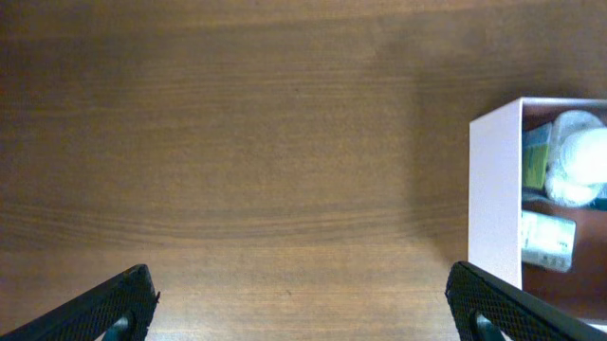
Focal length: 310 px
> 36in: is the surface at [317, 115] farther than that from the camera?
no
> Tell me how far it is between the surface at [388, 211] and the surface at [149, 222]. Answer in a sentence.
The 3D distance between the surface at [388, 211] and the surface at [149, 222] comes to 11.4in.
> Estimate the real-world distance between the surface at [469, 53] and the surface at [317, 211]. Answer in a sentence.
The real-world distance between the surface at [469, 53] and the surface at [317, 211] is approximately 10.5in.
> What is the Euclidean distance between the surface at [317, 115] and the surface at [291, 122]? Answer in a sentence.
The surface at [317, 115] and the surface at [291, 122] are 1.3in apart.
> Say the depth of the surface at [251, 235]. Answer in a sentence.
The camera is separated from the surface at [251, 235] by 14.5in.
> What's the camera's distance to the surface at [317, 211]? Answer in a sentence.
The surface at [317, 211] appears at a camera distance of 14.4in.
